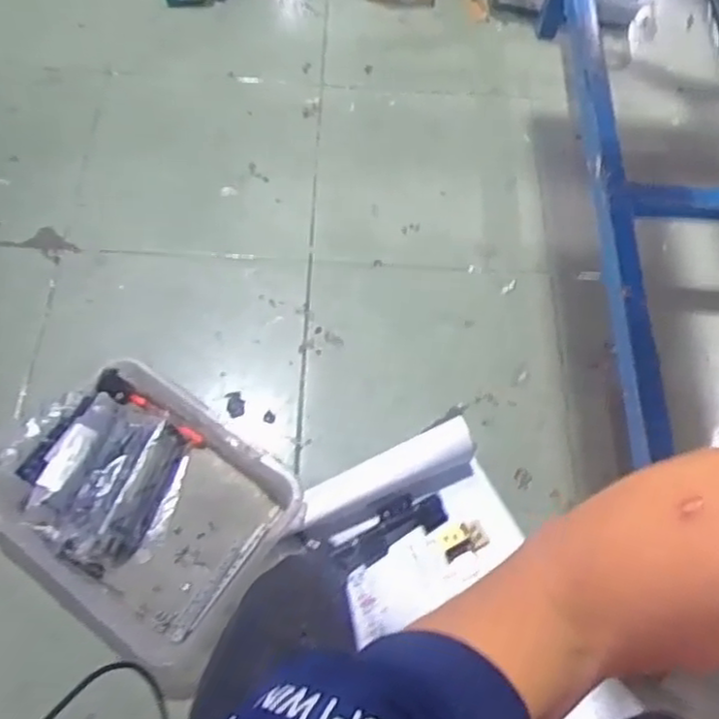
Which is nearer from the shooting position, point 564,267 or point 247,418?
point 247,418

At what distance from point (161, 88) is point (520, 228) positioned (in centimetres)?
63.9

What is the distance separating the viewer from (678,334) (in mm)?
1120

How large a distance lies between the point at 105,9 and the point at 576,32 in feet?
2.678

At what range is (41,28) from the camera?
1.100 metres

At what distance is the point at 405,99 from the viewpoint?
1294 millimetres

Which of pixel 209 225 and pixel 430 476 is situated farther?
pixel 209 225

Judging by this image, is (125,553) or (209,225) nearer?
(125,553)

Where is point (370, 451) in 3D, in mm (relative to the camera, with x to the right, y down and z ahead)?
(16, 127, 994)

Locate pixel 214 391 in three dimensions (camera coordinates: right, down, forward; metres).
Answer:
(-0.196, 0.044, 0.972)

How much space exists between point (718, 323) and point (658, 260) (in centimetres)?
14.0

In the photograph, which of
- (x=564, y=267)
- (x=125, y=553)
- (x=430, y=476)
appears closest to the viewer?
(x=125, y=553)

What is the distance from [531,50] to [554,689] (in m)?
1.329

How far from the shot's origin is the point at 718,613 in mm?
225

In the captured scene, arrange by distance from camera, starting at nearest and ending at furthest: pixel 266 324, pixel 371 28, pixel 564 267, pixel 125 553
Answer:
pixel 125 553 < pixel 266 324 < pixel 564 267 < pixel 371 28

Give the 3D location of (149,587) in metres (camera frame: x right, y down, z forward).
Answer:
(-0.247, 0.268, 0.850)

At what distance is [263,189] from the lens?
1163mm

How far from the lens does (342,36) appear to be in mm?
1329

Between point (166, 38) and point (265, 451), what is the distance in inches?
29.00

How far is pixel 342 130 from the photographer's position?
1240 mm

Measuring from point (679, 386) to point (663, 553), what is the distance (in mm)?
952

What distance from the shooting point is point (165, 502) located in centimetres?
88.3

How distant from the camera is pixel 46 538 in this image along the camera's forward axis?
2.510 feet
